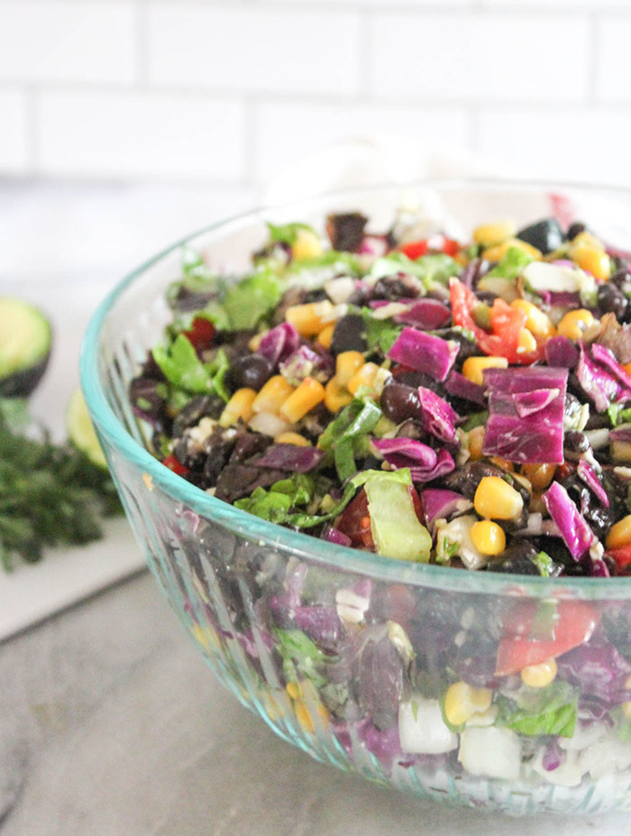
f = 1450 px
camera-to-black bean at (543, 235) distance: 437 mm
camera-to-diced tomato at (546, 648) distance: 309 mm
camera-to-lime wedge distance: 488 mm
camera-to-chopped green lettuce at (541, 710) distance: 318 mm
